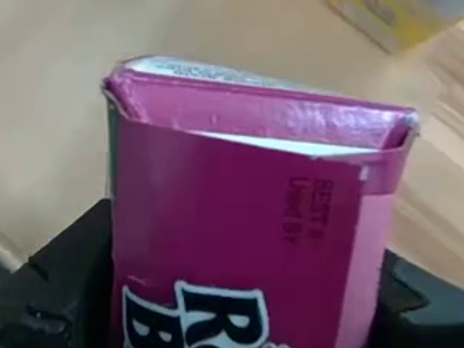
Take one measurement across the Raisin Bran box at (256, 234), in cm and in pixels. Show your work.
Actual span ≈ 3.5 cm
Opposite edges: (113, 234), (387, 234)
Span in the image = 387 − 113 = 274 px
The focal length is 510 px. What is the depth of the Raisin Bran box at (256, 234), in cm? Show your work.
Depth = focal length × actual span / span in the image = 510 × 3.5 / 274 = 6.5 cm
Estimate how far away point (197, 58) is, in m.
0.240
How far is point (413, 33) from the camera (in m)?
0.187
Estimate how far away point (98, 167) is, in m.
0.247
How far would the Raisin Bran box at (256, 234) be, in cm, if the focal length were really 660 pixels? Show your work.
Depth = focal length × actual span / span in the image = 660 × 3.5 / 274 = 8.4 cm
